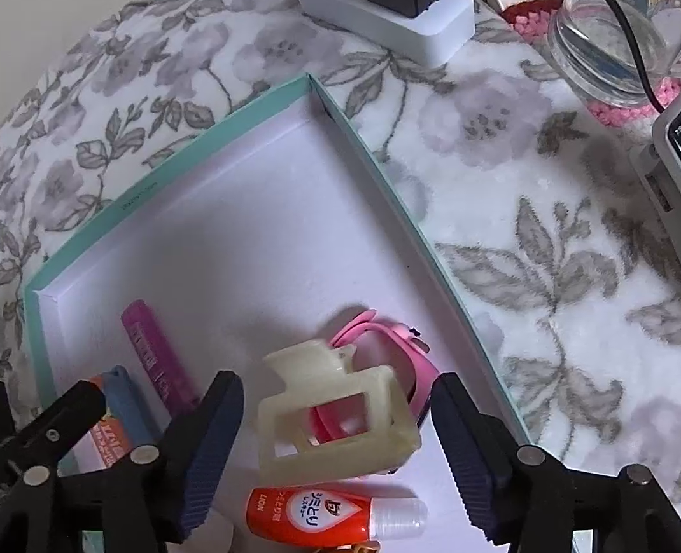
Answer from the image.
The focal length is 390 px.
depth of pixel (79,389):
13.3 centimeters
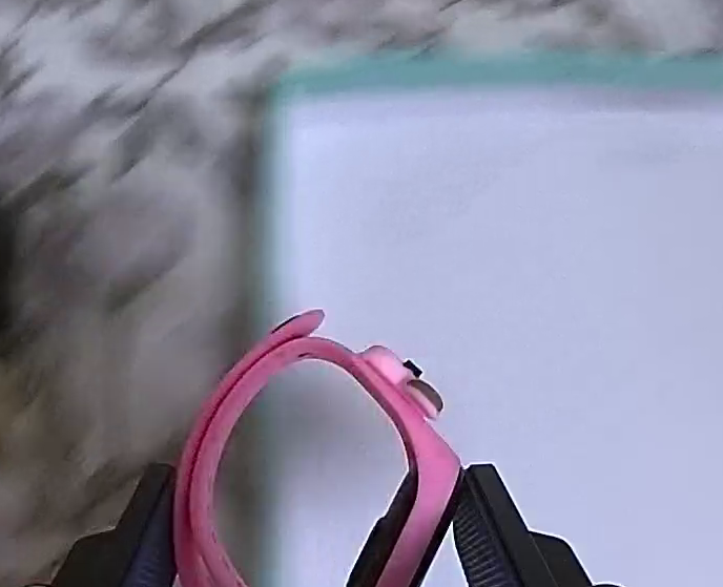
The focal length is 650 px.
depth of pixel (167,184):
23.5 centimeters
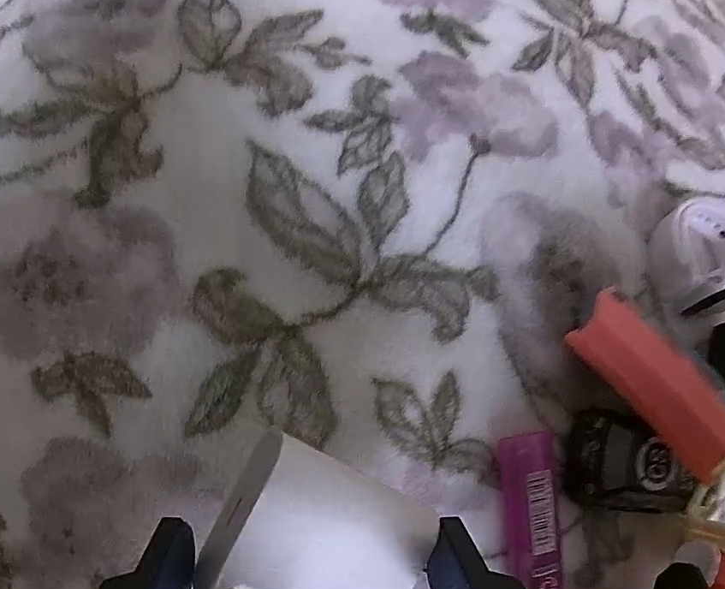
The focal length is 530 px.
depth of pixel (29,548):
11.7 centimeters
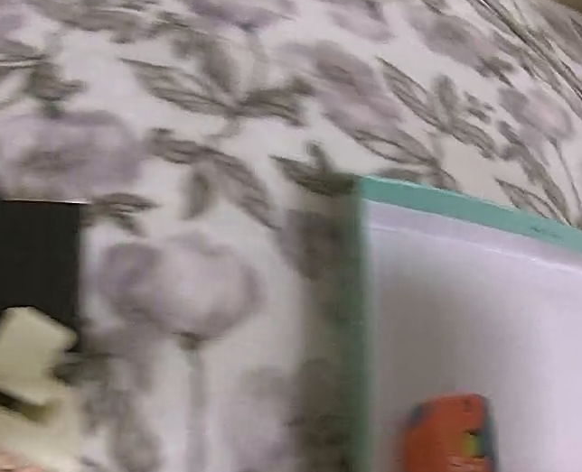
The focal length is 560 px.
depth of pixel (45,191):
22.1 centimeters
